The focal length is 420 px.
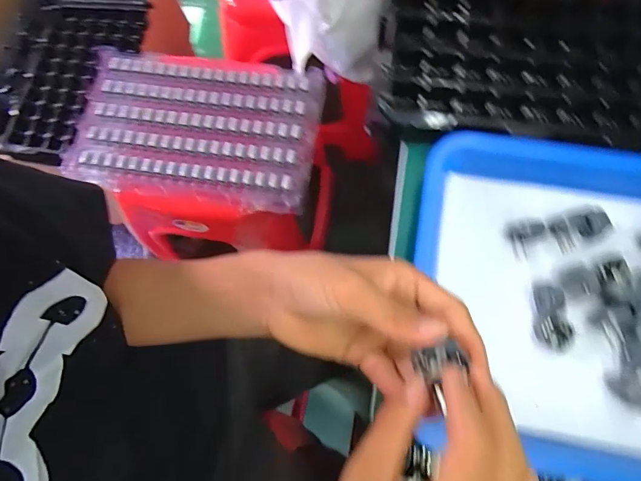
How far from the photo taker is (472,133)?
37.8 cm

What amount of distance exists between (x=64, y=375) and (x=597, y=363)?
0.428 meters

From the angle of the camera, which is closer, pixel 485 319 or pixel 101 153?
pixel 485 319

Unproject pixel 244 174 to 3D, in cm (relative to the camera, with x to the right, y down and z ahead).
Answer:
(-11.4, -9.9, 63.4)

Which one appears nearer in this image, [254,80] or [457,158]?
[457,158]

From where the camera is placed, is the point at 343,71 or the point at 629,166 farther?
the point at 343,71

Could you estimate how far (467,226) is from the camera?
15.60 inches

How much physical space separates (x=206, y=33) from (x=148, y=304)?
1317 mm

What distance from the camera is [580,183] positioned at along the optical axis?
402 millimetres

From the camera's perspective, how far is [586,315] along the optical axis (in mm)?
356

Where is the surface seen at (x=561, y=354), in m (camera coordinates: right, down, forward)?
(0.201, 0.095, 0.353)

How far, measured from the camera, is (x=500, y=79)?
40.5 centimetres

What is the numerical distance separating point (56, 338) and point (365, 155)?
33.93 inches

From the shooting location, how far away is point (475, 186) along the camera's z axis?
1.292 ft

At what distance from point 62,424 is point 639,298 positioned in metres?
0.468

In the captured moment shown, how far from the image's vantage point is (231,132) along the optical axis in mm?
658

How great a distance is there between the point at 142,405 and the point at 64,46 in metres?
0.780

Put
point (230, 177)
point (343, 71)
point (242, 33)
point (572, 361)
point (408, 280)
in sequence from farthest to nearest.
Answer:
point (242, 33), point (343, 71), point (230, 177), point (572, 361), point (408, 280)

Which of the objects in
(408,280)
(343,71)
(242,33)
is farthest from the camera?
(242,33)

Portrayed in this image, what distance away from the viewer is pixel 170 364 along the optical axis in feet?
1.388

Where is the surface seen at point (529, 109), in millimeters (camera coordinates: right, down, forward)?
(198, -123, 400)

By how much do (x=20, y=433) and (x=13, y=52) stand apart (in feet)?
2.782

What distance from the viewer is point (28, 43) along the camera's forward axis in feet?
2.749
